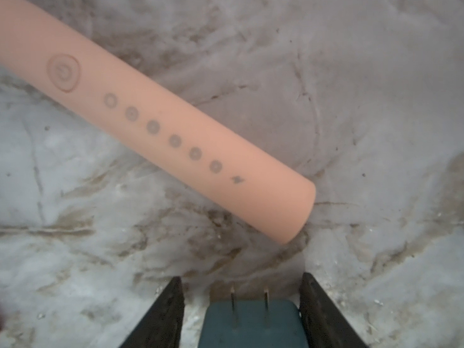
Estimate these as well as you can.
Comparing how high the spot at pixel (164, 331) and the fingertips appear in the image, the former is lower.
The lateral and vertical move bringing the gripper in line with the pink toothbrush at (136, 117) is 3.3 centimetres to the left and 7.1 centimetres up.
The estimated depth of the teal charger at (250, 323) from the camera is 8.2 centimetres.
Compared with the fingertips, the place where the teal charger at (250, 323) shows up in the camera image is lower.
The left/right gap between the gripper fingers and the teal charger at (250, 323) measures 0.5 centimetres to the right.
